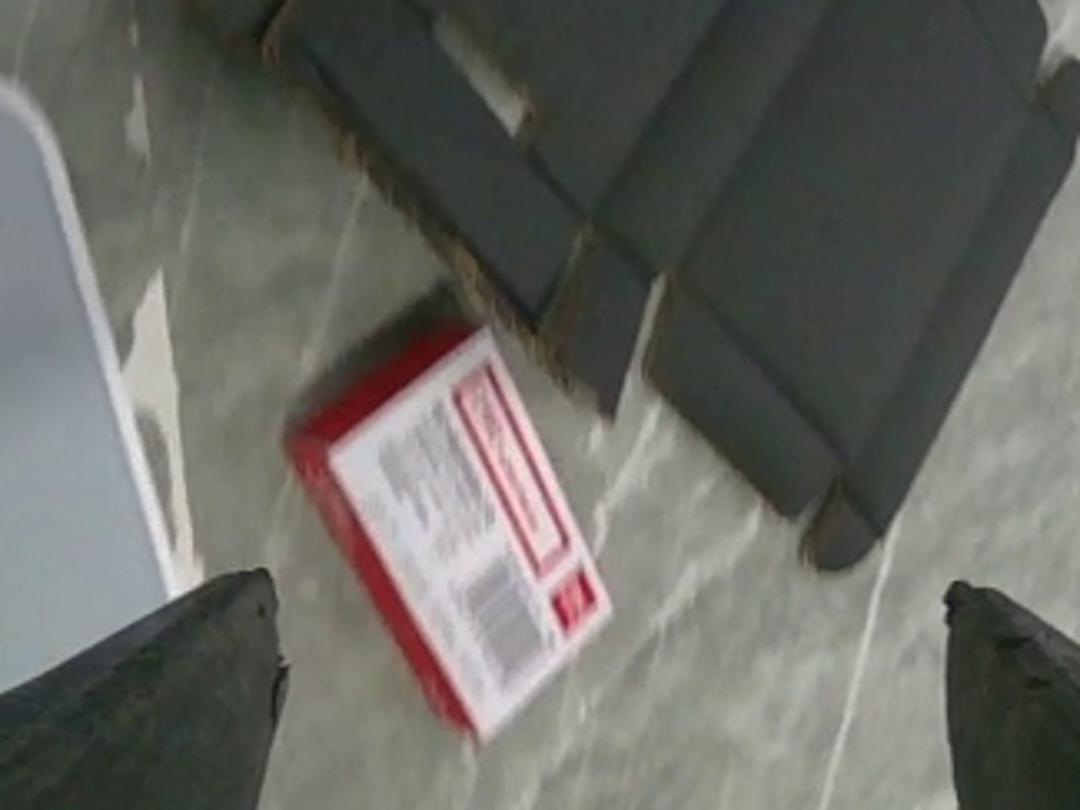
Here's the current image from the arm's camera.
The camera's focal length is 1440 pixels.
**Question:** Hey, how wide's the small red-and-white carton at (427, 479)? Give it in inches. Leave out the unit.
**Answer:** 1.6

